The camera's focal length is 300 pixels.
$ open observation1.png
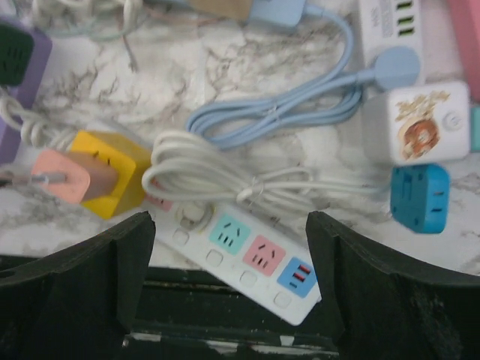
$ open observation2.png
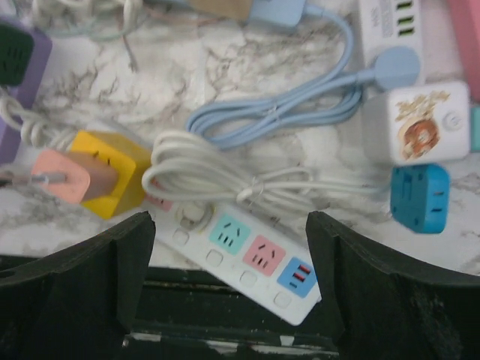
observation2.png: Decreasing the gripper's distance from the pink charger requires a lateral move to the right.
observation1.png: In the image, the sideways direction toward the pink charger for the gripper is right.
